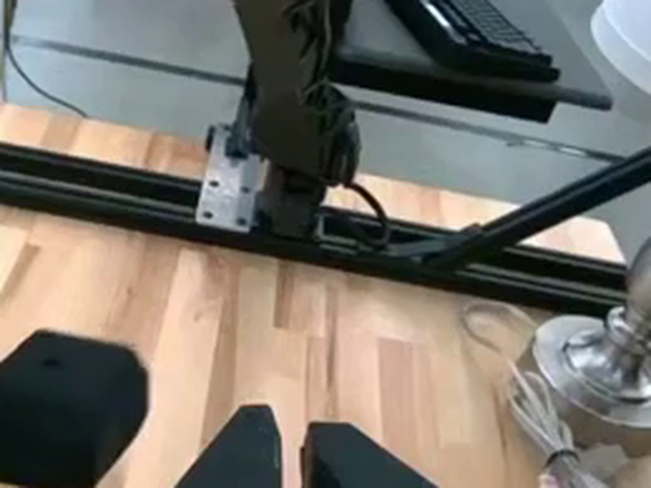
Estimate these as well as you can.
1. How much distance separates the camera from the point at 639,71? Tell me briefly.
About 0.48 m from the camera.
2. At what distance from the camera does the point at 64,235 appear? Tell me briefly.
Somewhere near 0.69 m.
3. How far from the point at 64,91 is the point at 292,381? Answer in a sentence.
They're about 2.20 m apart.
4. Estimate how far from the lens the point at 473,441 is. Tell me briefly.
Roughly 0.61 m from the viewpoint.
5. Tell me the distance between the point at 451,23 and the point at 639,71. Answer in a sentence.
I get 0.59 m.
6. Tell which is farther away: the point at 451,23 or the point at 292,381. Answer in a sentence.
The more distant is the point at 451,23.
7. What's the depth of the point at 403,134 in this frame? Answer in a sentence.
Its depth is about 2.66 m.
